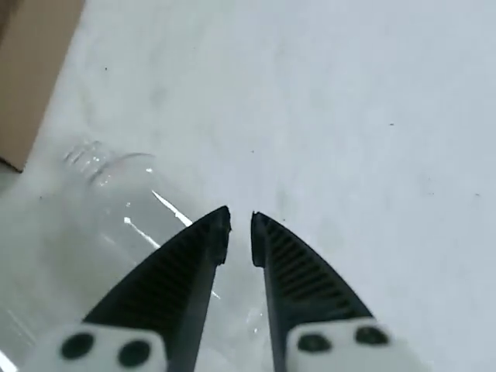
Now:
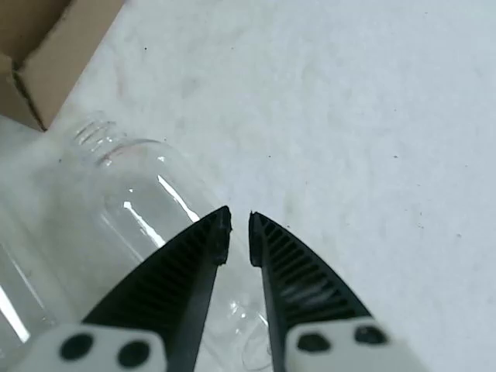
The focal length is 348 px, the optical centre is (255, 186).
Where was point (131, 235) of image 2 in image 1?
[130, 249]
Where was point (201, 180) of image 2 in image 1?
[192, 185]
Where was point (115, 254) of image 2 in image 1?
[116, 269]
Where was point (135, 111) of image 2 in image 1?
[118, 127]
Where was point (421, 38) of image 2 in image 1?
out of view
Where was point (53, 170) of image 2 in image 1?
[47, 197]
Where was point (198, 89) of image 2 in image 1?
[177, 95]
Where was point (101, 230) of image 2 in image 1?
[100, 247]
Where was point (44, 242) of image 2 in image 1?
[48, 267]
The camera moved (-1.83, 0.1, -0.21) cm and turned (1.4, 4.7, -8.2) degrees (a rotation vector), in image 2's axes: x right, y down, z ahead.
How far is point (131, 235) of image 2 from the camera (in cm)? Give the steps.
Same point in image 1: (130, 249)
Lens distortion: small
Corrected for the turn = (130, 249) rotated by (-1.4, -4.7, 8.2) degrees = (87, 239)
Shift in x = 87 - 131 = -44 px
Pixels from centre = 87 - 255 = -168 px
Depth = (focal length · move right - pixels from centre · move ahead) / shift = (348 · (-1.83) - (-168) · (-0.21)) / (-44) = (-636.84 - 35.28) / (-44) = -672.12 / (-44) = 15.3 cm
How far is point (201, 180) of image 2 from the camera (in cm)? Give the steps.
Same point in image 1: (192, 185)
Lens distortion: small
Corrected for the turn = (192, 185) rotated by (-1.4, -4.7, 8.2) degrees = (162, 182)
Shift in x = 162 - 201 = -39 px
Pixels from centre = 162 - 255 = -93 px
Depth = (focal length · move right - pixels from centre · move ahead) / shift = (348 · (-1.83) - (-93) · (-0.21)) / (-39) = (-636.84 - 19.53) / (-39) = -656.37 / (-39) = 16.8 cm
